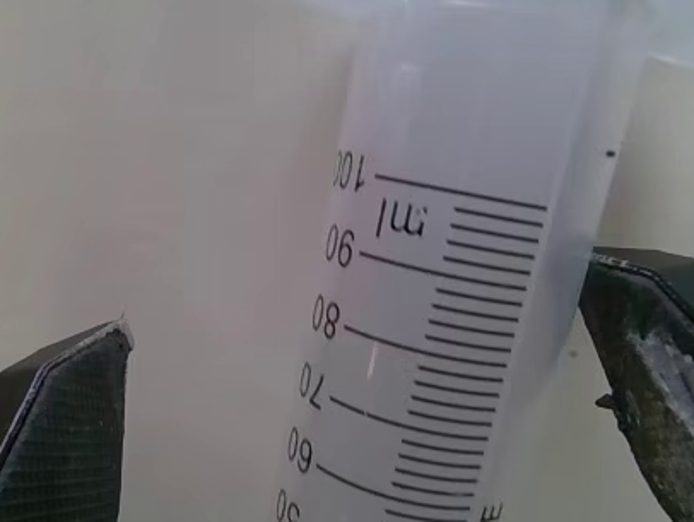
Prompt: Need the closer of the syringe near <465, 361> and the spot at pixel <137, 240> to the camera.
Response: The syringe near <465, 361>.

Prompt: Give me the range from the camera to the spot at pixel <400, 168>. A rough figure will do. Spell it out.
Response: Three inches.

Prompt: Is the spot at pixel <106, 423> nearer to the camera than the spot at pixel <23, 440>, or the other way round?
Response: The spot at pixel <23, 440>.

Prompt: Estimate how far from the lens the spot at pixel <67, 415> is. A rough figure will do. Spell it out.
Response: Three inches.

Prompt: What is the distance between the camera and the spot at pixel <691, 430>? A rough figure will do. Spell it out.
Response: Three inches.

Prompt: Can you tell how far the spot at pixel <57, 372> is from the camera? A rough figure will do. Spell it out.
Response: Three inches.

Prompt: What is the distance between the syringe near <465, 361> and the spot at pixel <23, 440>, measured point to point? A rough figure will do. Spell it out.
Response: Two inches.

